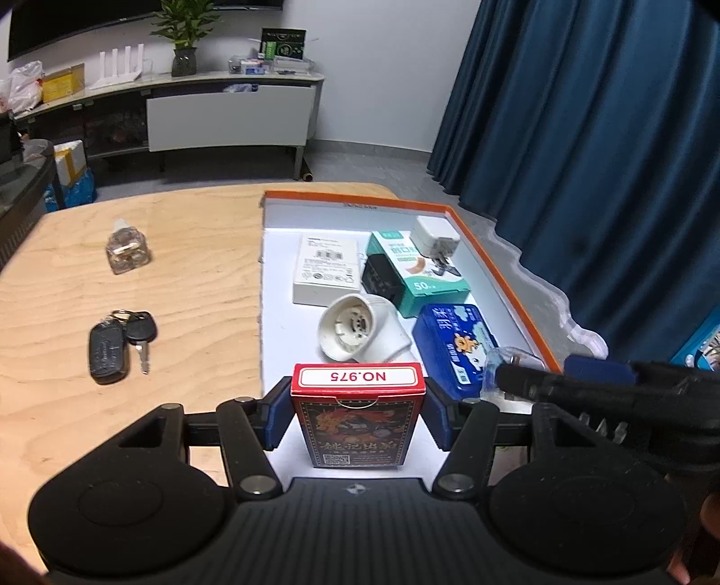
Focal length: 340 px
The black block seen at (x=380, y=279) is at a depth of 12 inches.
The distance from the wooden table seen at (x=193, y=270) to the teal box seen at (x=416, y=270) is 9 inches.
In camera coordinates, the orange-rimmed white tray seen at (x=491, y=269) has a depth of 13 inches.
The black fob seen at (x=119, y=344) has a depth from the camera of 9 inches.
